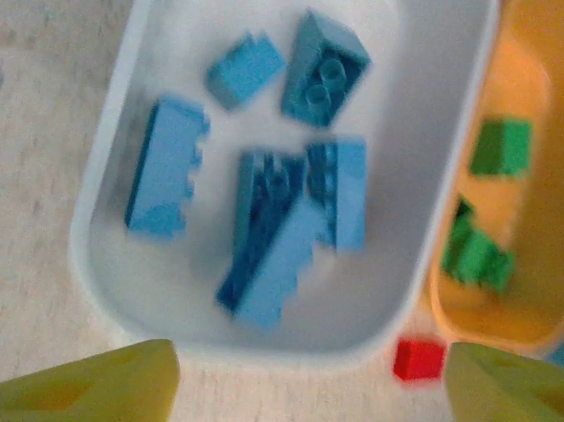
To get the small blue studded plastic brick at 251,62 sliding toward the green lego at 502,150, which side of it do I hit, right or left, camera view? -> left
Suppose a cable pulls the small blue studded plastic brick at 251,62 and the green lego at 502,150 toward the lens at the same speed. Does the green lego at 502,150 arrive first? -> no
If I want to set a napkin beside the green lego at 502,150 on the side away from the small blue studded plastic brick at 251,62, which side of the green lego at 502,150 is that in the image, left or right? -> right
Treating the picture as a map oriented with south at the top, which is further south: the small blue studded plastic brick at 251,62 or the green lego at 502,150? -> the small blue studded plastic brick
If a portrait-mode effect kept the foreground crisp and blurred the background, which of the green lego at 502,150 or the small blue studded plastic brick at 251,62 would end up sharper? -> the small blue studded plastic brick
